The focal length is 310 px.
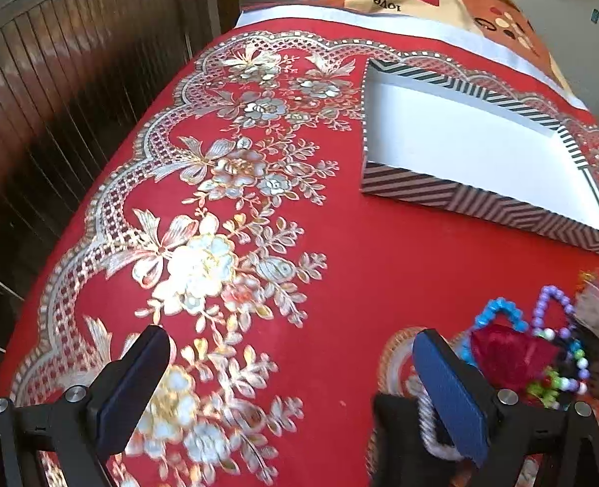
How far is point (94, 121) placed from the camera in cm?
37.7

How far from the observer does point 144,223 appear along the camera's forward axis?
240 mm

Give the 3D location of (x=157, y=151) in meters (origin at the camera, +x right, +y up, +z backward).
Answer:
(-0.149, 0.098, -0.293)

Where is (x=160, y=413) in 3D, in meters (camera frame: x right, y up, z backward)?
(-0.088, -0.108, -0.161)

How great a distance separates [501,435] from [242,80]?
0.44m

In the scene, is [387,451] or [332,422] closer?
[387,451]

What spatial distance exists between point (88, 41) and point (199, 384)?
476 millimetres

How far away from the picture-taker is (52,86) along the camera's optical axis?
0.27m

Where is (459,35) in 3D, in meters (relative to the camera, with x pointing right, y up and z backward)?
(0.275, 0.354, -0.388)

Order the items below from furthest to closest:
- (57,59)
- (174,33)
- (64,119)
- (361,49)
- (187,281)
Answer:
(174,33) > (361,49) > (64,119) > (57,59) > (187,281)

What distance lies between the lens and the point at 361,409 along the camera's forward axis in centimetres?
16.9

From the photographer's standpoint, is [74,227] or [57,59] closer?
[74,227]

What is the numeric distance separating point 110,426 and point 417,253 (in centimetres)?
22.6

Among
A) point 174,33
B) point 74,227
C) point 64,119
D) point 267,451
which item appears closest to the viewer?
point 267,451

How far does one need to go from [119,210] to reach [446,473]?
1.038ft

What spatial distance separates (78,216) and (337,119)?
28.9 cm

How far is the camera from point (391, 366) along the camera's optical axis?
7.23 inches

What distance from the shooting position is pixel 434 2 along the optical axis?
41.2cm

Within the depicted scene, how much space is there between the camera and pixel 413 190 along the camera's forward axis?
24.1 cm

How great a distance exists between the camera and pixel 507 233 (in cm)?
24.6

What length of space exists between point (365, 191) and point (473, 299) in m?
0.13

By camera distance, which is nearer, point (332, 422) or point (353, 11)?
point (332, 422)

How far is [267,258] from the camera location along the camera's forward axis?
0.23 metres
